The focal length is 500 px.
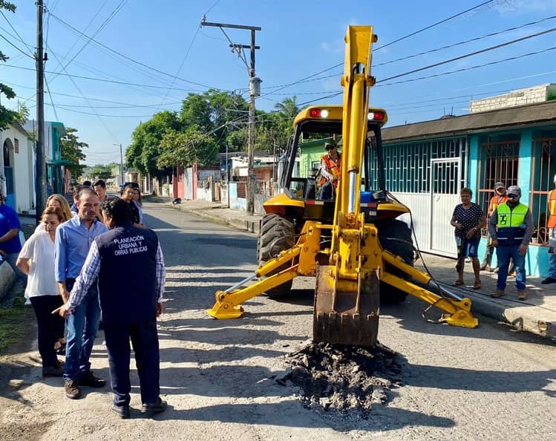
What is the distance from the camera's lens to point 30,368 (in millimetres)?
4950

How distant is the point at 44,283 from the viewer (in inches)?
185

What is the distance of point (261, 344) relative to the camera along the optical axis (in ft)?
18.3

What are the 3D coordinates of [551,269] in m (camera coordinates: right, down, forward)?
(4.52, 0.80, 8.32)

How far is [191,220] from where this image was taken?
23.6m

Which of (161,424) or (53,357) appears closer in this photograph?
(161,424)

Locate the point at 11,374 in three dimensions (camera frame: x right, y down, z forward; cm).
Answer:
(-253, 146, 480)

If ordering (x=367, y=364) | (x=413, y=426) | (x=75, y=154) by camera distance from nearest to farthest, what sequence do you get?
(x=413, y=426), (x=367, y=364), (x=75, y=154)

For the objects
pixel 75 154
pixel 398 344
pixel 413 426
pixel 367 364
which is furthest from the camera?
pixel 75 154

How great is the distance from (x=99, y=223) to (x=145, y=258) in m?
1.07

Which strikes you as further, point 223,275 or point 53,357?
point 223,275

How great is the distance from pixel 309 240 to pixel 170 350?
6.62 feet

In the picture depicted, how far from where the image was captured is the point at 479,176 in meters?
10.6

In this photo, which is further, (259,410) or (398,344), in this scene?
(398,344)

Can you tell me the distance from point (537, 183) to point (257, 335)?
21.6 ft

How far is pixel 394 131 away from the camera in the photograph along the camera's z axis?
43.7 ft

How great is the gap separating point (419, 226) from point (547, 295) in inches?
197

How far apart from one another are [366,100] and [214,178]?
31.3m

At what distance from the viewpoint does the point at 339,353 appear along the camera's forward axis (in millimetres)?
4784

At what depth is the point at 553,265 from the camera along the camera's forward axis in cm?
829

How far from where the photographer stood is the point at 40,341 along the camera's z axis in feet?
15.4

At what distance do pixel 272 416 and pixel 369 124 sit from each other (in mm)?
4608

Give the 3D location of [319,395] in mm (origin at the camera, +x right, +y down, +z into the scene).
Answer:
(349, 1467, 4233)
